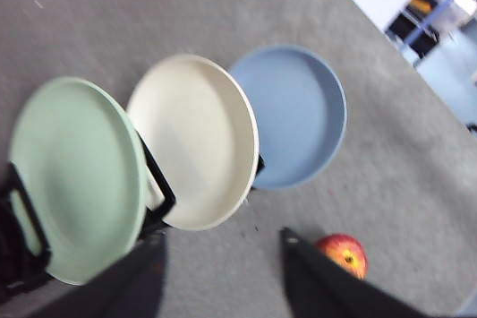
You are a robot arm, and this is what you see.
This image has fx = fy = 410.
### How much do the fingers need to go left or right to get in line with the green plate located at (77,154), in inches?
6.1 inches left

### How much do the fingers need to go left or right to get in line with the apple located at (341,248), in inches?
5.9 inches right

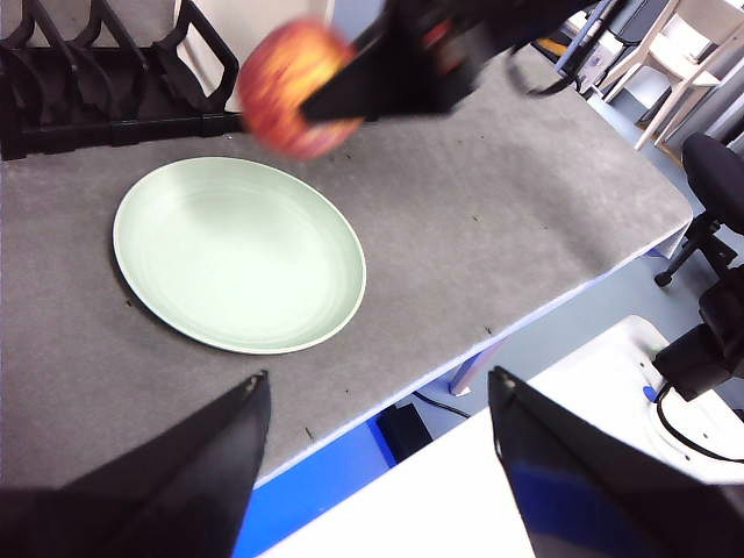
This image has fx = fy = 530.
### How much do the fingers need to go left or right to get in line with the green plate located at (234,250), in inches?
4.8 inches left

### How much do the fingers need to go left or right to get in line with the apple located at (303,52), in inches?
1.5 inches left

